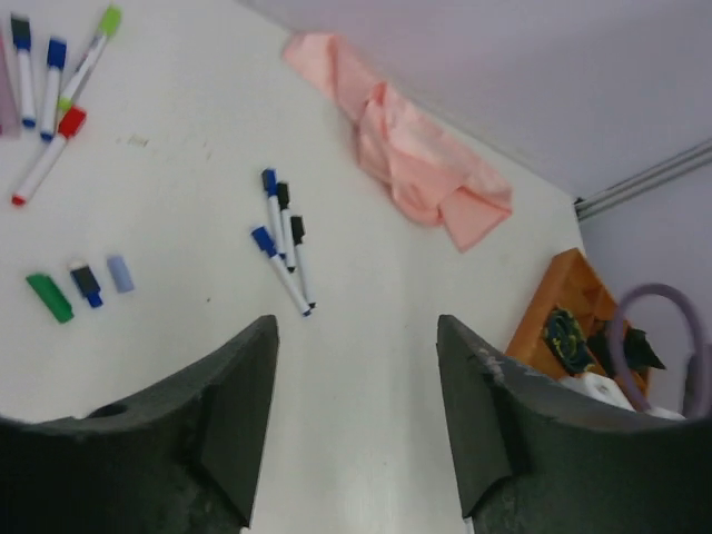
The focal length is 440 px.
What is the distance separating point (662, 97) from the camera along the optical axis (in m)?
0.714

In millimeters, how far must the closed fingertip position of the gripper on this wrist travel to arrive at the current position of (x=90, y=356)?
277

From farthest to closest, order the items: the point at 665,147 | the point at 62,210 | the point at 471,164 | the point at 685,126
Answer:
the point at 665,147
the point at 685,126
the point at 471,164
the point at 62,210

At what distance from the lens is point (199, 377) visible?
9.1 centimetres

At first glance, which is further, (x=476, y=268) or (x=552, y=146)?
(x=552, y=146)

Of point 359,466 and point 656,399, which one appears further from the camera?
point 656,399

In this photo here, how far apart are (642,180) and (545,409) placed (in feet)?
3.320

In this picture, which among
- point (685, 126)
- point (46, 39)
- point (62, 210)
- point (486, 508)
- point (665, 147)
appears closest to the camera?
point (486, 508)

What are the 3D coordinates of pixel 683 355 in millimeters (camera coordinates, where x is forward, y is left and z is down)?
(773, -579, 161)

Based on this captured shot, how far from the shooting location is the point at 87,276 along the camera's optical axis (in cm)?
33.6

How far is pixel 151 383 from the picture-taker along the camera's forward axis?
13.67 inches

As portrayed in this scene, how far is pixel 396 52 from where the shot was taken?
2.094 feet

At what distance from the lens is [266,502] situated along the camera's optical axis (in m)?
0.367

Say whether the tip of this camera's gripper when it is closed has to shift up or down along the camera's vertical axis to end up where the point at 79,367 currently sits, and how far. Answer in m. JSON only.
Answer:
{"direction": "down", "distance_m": 0.057}

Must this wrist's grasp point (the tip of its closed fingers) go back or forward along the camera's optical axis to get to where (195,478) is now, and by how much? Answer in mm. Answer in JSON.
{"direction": "back", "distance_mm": 76}

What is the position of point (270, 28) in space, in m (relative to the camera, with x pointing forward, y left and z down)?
(0.578, 0.123, -0.320)

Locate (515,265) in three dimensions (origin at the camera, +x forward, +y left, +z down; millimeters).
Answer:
(729, -257, -2)

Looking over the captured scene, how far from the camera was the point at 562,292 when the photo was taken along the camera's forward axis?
0.725m

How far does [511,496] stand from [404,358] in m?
0.443

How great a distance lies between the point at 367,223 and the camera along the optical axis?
1.823 feet

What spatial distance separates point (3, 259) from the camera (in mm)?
317

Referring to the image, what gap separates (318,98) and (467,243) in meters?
0.304

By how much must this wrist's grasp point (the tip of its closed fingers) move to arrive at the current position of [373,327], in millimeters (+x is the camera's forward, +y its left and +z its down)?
(353, -15, 52)

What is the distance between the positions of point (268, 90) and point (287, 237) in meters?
0.202

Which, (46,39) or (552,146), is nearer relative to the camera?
(46,39)

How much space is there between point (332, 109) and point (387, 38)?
5.40 inches

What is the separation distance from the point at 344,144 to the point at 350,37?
0.541ft
